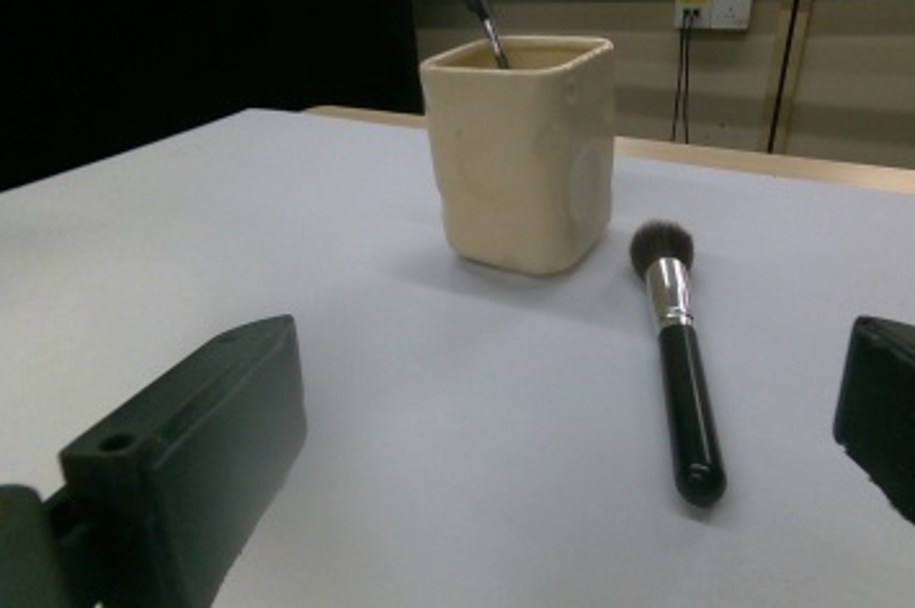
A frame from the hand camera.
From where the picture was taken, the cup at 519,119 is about twenty-five centimetres away.
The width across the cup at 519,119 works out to nine centimetres.
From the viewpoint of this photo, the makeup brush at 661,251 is twenty-eight centimetres away.
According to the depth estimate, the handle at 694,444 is nineteen centimetres from the camera.
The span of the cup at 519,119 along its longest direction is thirteen centimetres.
